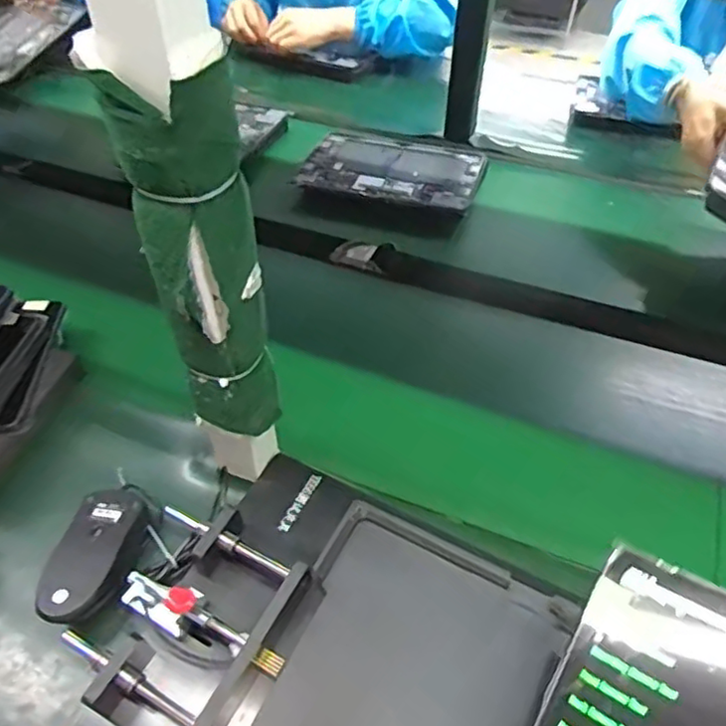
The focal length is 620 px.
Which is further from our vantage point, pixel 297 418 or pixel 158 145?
pixel 297 418

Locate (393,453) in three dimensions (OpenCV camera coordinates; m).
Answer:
(0.031, 0.093, 0.639)

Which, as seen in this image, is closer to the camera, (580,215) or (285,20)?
(580,215)

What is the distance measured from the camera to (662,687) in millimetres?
299

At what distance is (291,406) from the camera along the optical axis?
595 millimetres

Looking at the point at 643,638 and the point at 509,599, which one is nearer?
the point at 643,638

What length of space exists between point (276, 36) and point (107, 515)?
1.032 meters

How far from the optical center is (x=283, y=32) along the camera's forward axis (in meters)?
1.196

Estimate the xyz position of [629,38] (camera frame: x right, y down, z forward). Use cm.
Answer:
(40.7, -49.7, 94.7)

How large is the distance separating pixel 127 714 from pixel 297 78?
1.176 meters

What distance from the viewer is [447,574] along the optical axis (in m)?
0.479

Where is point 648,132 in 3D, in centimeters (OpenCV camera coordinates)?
(49.9, -40.2, 108.1)

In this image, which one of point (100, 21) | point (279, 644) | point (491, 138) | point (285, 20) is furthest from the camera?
point (285, 20)

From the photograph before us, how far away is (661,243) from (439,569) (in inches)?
23.22

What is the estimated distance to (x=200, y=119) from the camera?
313 millimetres

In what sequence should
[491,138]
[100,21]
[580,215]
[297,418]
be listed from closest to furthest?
1. [100,21]
2. [297,418]
3. [580,215]
4. [491,138]

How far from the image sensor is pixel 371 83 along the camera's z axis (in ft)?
4.267

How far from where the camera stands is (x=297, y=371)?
59.7 centimetres

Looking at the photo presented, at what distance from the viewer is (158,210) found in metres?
0.360

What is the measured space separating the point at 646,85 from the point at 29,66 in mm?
1102

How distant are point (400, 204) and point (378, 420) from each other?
1.180ft

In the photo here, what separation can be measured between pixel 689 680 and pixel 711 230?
0.711 metres

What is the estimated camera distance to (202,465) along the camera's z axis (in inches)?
22.39
